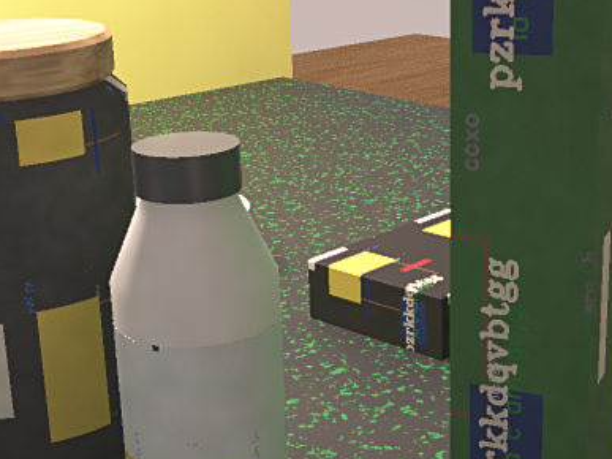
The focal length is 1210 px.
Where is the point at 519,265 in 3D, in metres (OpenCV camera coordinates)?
(0.055, 0.009, 0.311)

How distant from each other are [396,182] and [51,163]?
0.416 meters

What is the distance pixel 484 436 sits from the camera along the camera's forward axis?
33.0 centimetres

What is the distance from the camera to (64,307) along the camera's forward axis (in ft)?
1.236

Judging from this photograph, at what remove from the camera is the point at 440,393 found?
1.525 ft

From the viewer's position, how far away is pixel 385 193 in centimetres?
73.4

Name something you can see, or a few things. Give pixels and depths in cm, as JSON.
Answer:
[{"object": "box", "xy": [551, 197], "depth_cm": 30.2}, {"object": "jar", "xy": [0, 249], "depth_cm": 36.4}, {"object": "bottle", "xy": [200, 367], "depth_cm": 32.8}]

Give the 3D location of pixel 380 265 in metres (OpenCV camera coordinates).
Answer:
(0.032, 0.015, 0.525)

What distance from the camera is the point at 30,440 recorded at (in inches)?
15.12

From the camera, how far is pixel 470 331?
323 millimetres

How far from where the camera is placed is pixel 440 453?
16.49 inches

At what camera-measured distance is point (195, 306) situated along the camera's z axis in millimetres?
323
